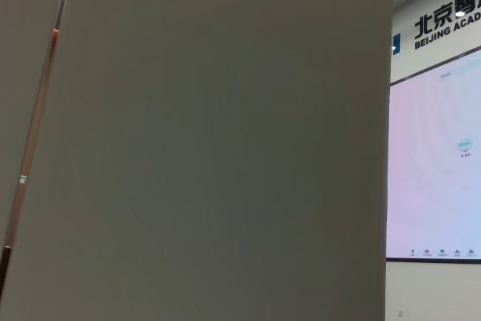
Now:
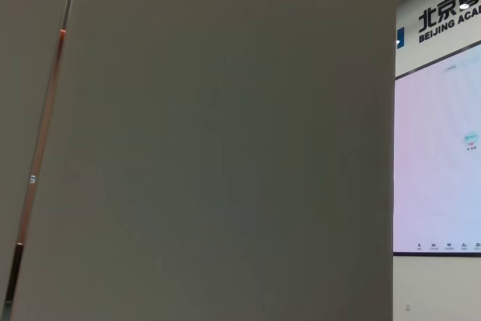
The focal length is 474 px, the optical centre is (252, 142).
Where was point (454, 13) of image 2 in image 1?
[450, 20]
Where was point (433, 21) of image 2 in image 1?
[429, 28]
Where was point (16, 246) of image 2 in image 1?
[4, 249]
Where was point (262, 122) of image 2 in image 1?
[256, 125]
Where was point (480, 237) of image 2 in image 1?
[474, 244]
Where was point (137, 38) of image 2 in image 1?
[131, 40]
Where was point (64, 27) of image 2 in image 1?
[57, 26]
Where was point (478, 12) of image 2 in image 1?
[473, 19]
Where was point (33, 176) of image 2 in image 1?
[23, 176]
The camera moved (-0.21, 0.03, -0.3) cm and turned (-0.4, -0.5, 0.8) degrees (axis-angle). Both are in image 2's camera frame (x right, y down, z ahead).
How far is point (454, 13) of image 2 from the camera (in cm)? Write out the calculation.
Match in image 1: (450, 20)
Lens distortion: small
Without the rotation = (450, 20) rotated by (0.4, 0.5, -0.8) degrees = (453, 13)
Disparity in x = 453 - 454 = -1 px, too small to triangulate
Depth ≈ 573.6 cm
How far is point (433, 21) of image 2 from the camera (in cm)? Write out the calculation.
Match in image 1: (429, 28)
Lens distortion: small
Without the rotation = (429, 28) rotated by (0.4, 0.5, -0.8) degrees = (432, 22)
Disparity in x = 432 - 433 = -1 px, too small to triangulate
Depth ≈ 602.8 cm
